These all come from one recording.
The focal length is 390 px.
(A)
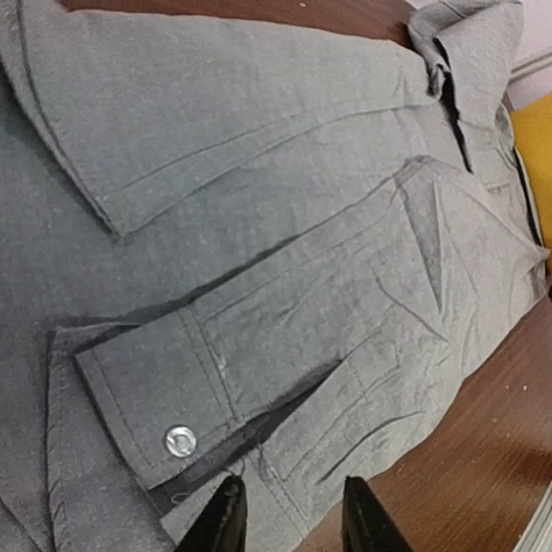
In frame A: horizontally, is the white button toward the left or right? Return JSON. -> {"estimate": "left"}
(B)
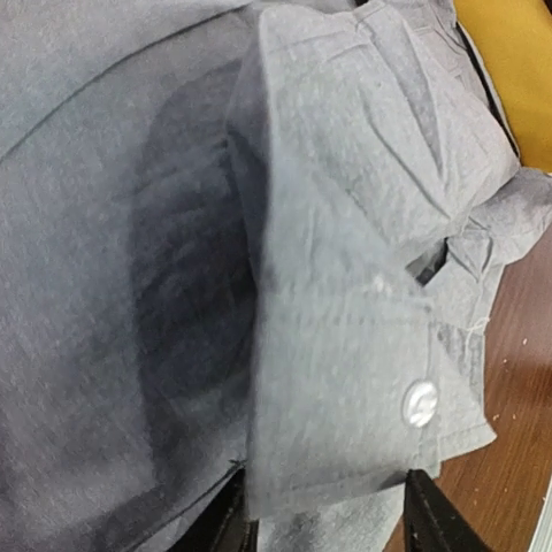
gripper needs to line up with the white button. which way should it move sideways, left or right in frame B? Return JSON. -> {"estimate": "right"}
